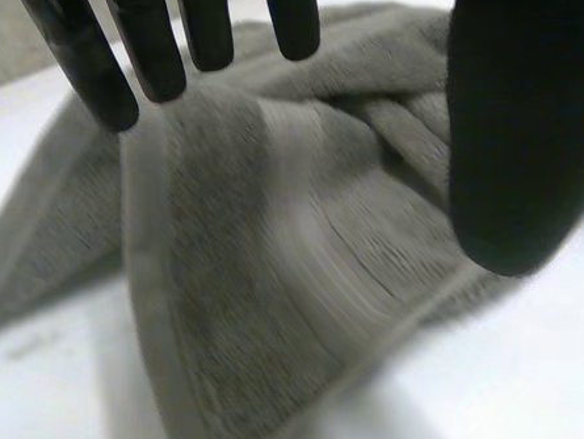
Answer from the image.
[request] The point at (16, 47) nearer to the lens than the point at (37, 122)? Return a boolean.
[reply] false
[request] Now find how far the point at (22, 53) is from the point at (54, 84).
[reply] approx. 0.102 m
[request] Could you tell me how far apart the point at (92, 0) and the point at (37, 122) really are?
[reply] approx. 0.248 m
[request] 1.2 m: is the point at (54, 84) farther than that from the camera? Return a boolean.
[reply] false
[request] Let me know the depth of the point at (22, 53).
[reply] approx. 0.696 m
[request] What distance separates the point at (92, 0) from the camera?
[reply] approx. 0.695 m
